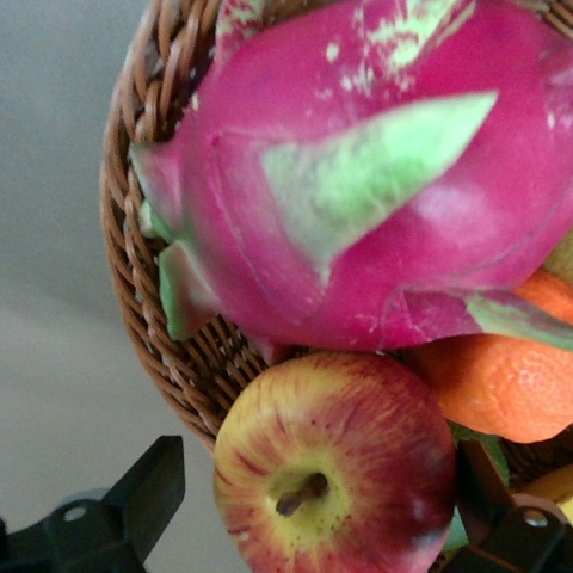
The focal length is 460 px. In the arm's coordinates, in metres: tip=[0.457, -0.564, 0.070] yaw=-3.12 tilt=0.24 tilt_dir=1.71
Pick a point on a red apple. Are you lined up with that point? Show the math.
Red apple: at (334, 476)
Where the gripper would land: (324, 370)
Offset right in the picture ≈ 0.006 m
Offset up in the picture ≈ 0.028 m (as if seen from straight overhead; perspective puts the point's pixel below the landing spot)
Picture right, in the arm's axes = (cos(yaw), sin(yaw)) = (cos(-3.12), sin(-3.12)) = (-1.000, -0.022)
Picture up, in the arm's axes = (-sin(yaw), cos(yaw)) = (0.022, -1.000)
Move = offset right × picture right + offset up × picture up = 0.006 × (-1.000, -0.022) + 0.028 × (0.022, -1.000) = (-0.005, -0.028) m
New position = tip + move = (0.457, -0.564) + (-0.005, -0.028) = (0.452, -0.592) m
Length of the move = √((-0.005)² + (-0.028)²) = 0.028 m
Lined up (within 0.02 m)? 0.028 ≥ 0.02, so no
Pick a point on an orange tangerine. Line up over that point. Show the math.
Orange tangerine: at (513, 370)
Where the gripper would land: (324, 370)
Offset right in the picture ≈ 0.064 m
Offset up in the picture ≈ 0.038 m
Picture right, in the arm's axes = (cos(yaw), sin(yaw)) = (cos(-3.12), sin(-3.12)) = (-1.000, -0.022)
Picture up, in the arm's axes = (-sin(yaw), cos(yaw)) = (0.022, -1.000)
Move = offset right × picture right + offset up × picture up = 0.064 × (-1.000, -0.022) + 0.038 × (0.022, -1.000) = (-0.063, -0.039) m
New position = tip + move = (0.457, -0.564) + (-0.063, -0.039) = (0.394, -0.603) m
Length of the move = √((-0.063)² + (-0.039)²) = 0.074 m
Lined up before moving (within 0.02 m)? 0.074 ≥ 0.02, so no
